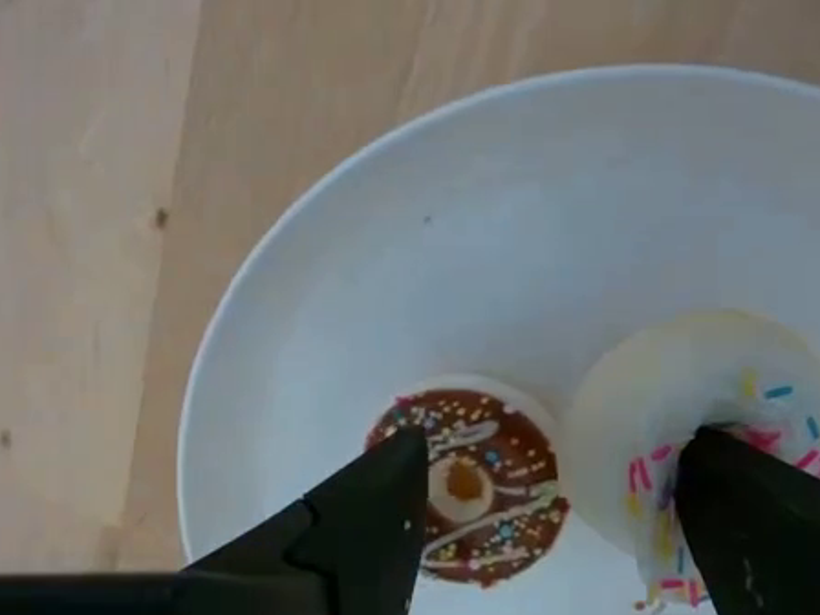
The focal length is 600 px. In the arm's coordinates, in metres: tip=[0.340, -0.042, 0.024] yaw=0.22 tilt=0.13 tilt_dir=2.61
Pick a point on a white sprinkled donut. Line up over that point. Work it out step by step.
White sprinkled donut: pixel (725, 396)
Spot straight below the gripper: (545, 413)
Gap right in the picture ≈ 0.031 m
Gap up in the picture ≈ 0.010 m
Picture right, in the arm's axes = (cos(yaw), sin(yaw)) = (cos(0.22), sin(0.22)) = (0.976, 0.218)
Picture up, in the arm's axes = (-sin(yaw), cos(yaw)) = (-0.218, 0.976)
Move = gap right · picture right + gap up · picture up = 0.031 · (0.976, 0.218) + 0.010 · (-0.218, 0.976) = (0.028, 0.017) m
Target = tip + move = (0.340, -0.042) + (0.028, 0.017) = (0.368, -0.025) m
Distance to move = √(0.028² + 0.017²) = 0.033 m
Lined up before the move (within 0.02 m)? 0.033 ≥ 0.02, so no
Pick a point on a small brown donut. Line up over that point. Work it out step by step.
Small brown donut: pixel (462, 485)
Spot straight below the gripper: (545, 413)
Gap right in the picture ≈ -0.017 m
Gap up in the picture ≈ -0.017 m
Picture right, in the arm's axes = (cos(yaw), sin(yaw)) = (cos(0.22), sin(0.22)) = (0.976, 0.218)
Picture up, in the arm's axes = (-sin(yaw), cos(yaw)) = (-0.218, 0.976)
Move = gap right · picture right + gap up · picture up = -0.017 · (0.976, 0.218) + (-0.017) · (-0.218, 0.976) = (-0.013, -0.020) m
Target = tip + move = (0.340, -0.042) + (-0.013, -0.020) = (0.327, -0.062) m
Distance to move = √((-0.013)² + (-0.020)²) = 0.024 m
Lined up before the move (within 0.02 m)? 0.024 ≥ 0.02, so no
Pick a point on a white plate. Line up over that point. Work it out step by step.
White plate: pixel (447, 238)
Spot straight below the gripper: (545, 413)
Gap right in the picture ≈ -0.022 m
Gap up in the picture ≈ 0.034 m
Picture right, in the arm's axes = (cos(yaw), sin(yaw)) = (cos(0.22), sin(0.22)) = (0.976, 0.218)
Picture up, in the arm's axes = (-sin(yaw), cos(yaw)) = (-0.218, 0.976)
Move = gap right · picture right + gap up · picture up = -0.022 · (0.976, 0.218) + 0.034 · (-0.218, 0.976) = (-0.029, 0.028) m
Target = tip + move = (0.340, -0.042) + (-0.029, 0.028) = (0.311, -0.014) m
Distance to move = √((-0.029)² + 0.028²) = 0.040 m
Lined up before the move (within 0.02 m)? 0.040 ≥ 0.02, so no
